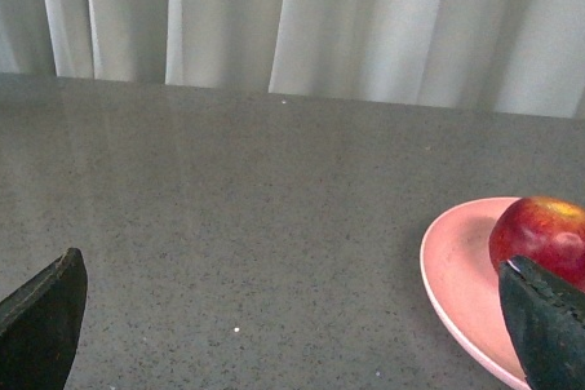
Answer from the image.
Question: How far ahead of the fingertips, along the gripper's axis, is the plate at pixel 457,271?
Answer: 25.1 cm

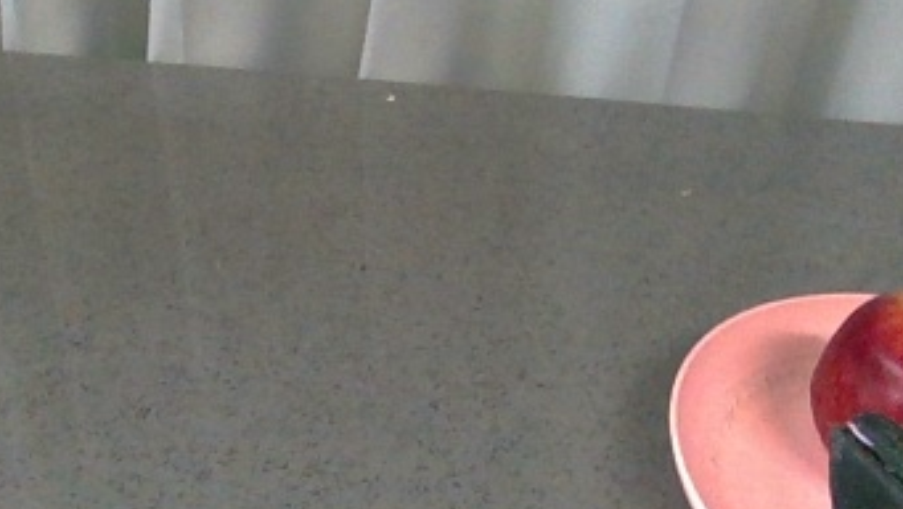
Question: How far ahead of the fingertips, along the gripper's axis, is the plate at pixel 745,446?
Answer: 25.1 cm

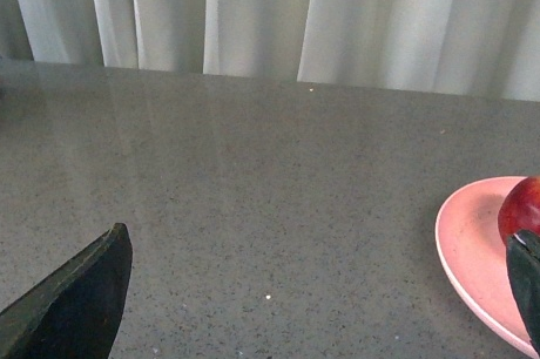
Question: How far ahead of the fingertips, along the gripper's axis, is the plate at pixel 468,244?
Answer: 25.0 cm

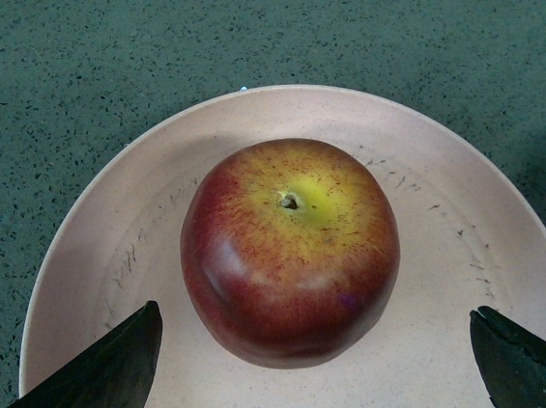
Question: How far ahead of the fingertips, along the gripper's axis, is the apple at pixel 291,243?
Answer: 1.8 cm

